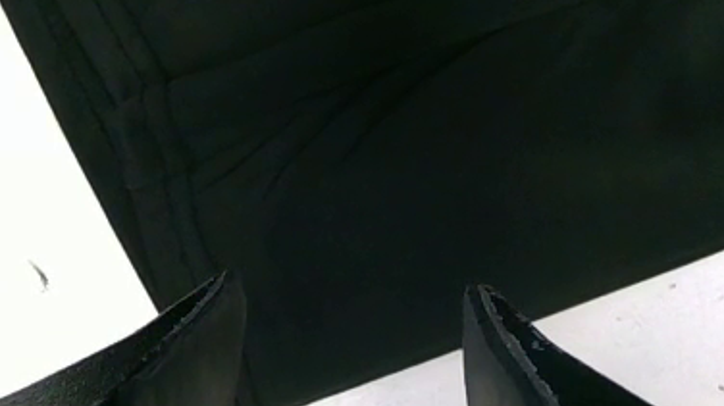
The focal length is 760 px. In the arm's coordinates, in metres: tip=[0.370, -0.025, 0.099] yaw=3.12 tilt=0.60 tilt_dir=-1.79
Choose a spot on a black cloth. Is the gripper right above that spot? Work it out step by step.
Black cloth: pixel (391, 25)
Going straight down, the gripper lands at: (329, 185)
Error right in the picture: about 0.019 m
Error up in the picture: about 0.047 m
Picture right, in the arm's axes = (cos(yaw), sin(yaw)) = (cos(3.12), sin(3.12)) = (-1.000, 0.022)
Picture up, in the arm's axes = (-sin(yaw), cos(yaw)) = (-0.022, -1.000)
Move = error right * picture right + error up * picture up = 0.019 * (-1.000, 0.022) + 0.047 * (-0.022, -1.000) = (-0.020, -0.047) m
Target = tip + move = (0.370, -0.025) + (-0.020, -0.047) = (0.350, -0.072) m
Distance to move = sqrt((-0.020)^2 + (-0.047)^2) = 0.051 m
Lined up (within 0.02 m)? 0.051 >= 0.02, so no
